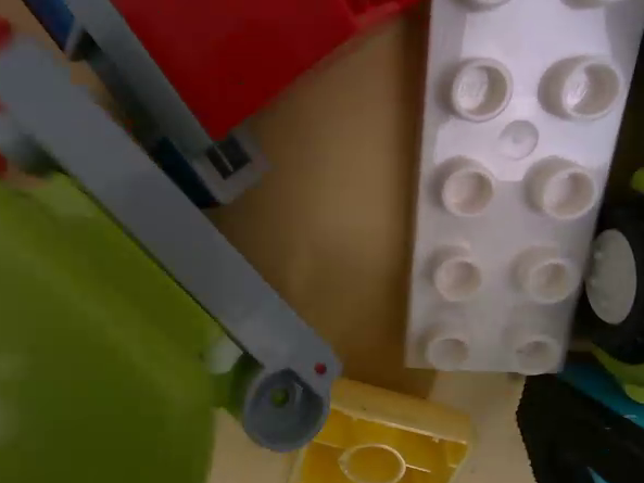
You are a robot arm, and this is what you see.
The Euclidean distance from the white studded block at <509, 187> to the yellow block at <383, 442> measures 58 millimeters.
The distance between the lens and the yellow block at <383, 442> is 89 millimeters.
Measured from the camera, the white studded block at <509, 187> is 76 millimeters away.
